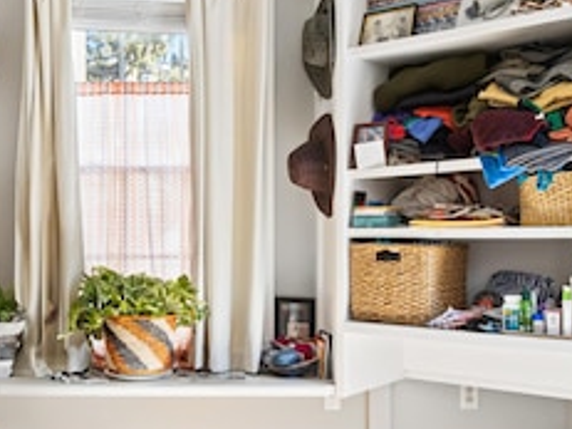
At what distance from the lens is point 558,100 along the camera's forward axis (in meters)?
2.62

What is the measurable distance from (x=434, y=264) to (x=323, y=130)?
26.8 inches

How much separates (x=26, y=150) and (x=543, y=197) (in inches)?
73.9

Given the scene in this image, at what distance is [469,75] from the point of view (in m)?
2.85

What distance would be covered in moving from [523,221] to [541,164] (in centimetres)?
21

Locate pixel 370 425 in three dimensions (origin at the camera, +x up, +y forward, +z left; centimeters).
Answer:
(-84, 344, -33)

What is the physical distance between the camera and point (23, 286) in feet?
10.6

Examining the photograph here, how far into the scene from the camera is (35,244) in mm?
3218

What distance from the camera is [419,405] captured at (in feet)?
11.5

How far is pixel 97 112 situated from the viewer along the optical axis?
3.41 meters

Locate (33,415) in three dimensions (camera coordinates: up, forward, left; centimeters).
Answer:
(-79, 330, 100)

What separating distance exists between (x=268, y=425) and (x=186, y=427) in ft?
1.07

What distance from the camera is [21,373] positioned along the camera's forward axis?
3.18 meters

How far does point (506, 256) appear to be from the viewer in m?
3.27

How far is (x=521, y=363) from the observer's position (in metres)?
2.79

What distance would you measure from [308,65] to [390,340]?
108cm

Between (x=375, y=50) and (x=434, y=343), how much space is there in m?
1.00

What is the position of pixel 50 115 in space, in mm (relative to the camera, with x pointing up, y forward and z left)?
(384, 3275, 917)
